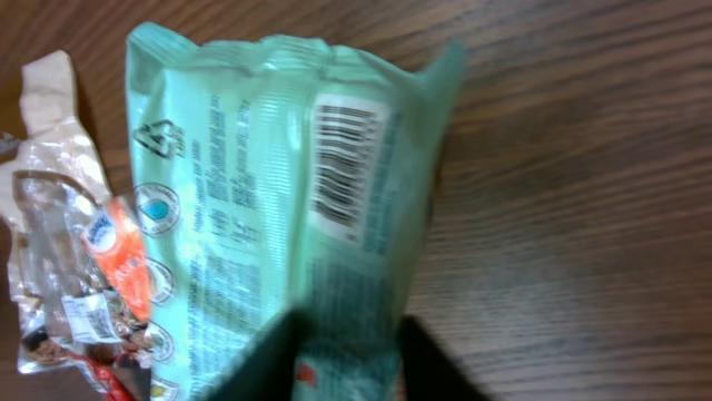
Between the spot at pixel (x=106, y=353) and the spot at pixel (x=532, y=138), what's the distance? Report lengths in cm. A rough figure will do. 33
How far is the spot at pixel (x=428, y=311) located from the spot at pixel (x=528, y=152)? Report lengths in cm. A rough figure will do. 10
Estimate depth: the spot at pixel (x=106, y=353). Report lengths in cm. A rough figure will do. 28
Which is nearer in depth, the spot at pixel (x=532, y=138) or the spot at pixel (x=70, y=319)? spot at pixel (x=532, y=138)
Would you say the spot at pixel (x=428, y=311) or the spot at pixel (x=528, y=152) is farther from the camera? spot at pixel (x=428, y=311)
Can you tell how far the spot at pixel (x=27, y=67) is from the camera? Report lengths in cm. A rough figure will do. 24
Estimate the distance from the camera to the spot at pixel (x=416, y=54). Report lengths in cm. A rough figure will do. 16
